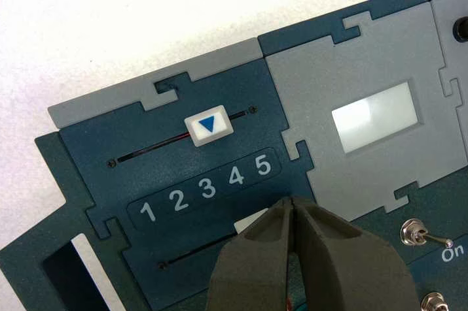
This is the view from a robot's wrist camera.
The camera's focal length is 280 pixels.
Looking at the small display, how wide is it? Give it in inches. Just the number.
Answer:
1.0
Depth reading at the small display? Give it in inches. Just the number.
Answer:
6.2
